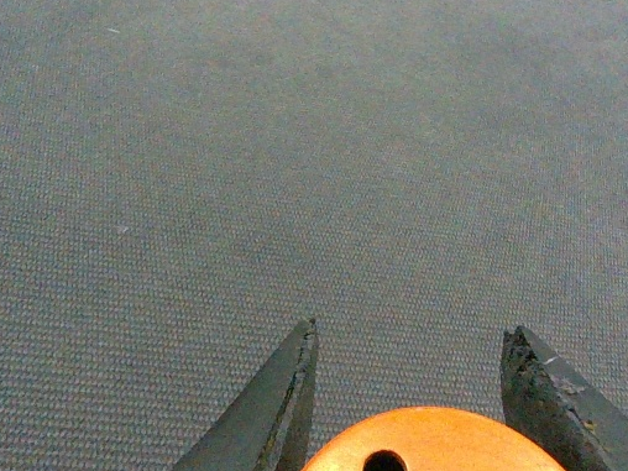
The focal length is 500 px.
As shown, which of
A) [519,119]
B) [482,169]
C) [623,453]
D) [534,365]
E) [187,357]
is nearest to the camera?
[623,453]

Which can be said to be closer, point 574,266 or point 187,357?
point 187,357

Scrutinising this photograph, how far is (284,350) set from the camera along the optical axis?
89mm

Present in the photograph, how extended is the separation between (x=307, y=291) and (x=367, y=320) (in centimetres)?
2.5

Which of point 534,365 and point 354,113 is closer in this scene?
point 534,365

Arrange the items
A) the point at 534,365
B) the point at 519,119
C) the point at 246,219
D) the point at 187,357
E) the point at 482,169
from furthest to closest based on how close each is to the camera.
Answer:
1. the point at 519,119
2. the point at 482,169
3. the point at 246,219
4. the point at 187,357
5. the point at 534,365

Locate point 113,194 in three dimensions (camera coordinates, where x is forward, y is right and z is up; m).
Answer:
(0.208, -0.083, 0.017)

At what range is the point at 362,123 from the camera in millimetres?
276

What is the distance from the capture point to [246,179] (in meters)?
0.226

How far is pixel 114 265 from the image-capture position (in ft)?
0.601

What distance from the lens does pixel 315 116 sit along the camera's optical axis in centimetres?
27.2

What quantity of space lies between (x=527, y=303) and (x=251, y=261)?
0.115 m

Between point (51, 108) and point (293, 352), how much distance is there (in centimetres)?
21.3

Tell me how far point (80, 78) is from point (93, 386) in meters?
0.179

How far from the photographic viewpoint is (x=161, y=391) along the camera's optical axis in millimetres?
153

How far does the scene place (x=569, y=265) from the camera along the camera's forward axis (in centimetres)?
21.9

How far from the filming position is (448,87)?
1.066ft

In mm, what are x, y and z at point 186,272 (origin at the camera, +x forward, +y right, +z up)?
(185, -47, -14)

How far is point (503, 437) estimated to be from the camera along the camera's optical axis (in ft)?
0.223

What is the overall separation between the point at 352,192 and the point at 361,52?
0.508 feet

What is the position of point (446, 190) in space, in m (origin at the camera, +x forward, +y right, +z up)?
(0.244, 0.067, 0.022)

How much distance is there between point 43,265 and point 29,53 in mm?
155

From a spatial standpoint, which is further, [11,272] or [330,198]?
[330,198]
